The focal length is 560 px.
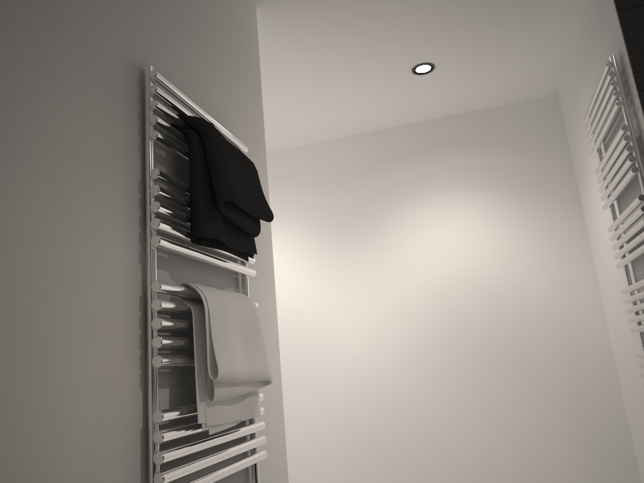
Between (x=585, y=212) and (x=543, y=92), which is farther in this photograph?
(x=543, y=92)

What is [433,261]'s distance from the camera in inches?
116

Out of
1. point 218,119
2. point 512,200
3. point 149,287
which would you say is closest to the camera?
point 149,287

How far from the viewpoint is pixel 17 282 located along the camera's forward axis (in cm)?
79

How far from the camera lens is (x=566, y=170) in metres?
2.84

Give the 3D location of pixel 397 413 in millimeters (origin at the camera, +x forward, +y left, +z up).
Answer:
(2822, -380, -963)

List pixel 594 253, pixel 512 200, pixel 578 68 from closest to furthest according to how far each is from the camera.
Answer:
1. pixel 578 68
2. pixel 594 253
3. pixel 512 200

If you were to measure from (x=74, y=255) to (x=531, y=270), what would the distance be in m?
2.38

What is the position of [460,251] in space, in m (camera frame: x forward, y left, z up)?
(2.91, -0.72, -0.15)

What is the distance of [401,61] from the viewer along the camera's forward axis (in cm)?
248

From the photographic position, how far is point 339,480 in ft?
9.28

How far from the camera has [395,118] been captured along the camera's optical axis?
305cm

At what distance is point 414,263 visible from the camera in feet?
9.72

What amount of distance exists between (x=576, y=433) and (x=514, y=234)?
3.19 feet

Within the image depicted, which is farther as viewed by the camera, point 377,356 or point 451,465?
point 377,356

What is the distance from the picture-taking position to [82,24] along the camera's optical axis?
1023 millimetres

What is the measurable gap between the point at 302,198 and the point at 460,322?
1.11m

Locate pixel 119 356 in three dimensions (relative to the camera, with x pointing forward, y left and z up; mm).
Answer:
(977, 354, -234)

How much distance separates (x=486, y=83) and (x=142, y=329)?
2235 mm

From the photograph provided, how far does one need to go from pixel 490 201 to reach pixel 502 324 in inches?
24.9

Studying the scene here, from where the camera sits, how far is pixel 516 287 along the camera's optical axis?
279 centimetres

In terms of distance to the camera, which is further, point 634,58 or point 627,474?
point 627,474

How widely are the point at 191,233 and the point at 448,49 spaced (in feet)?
5.50
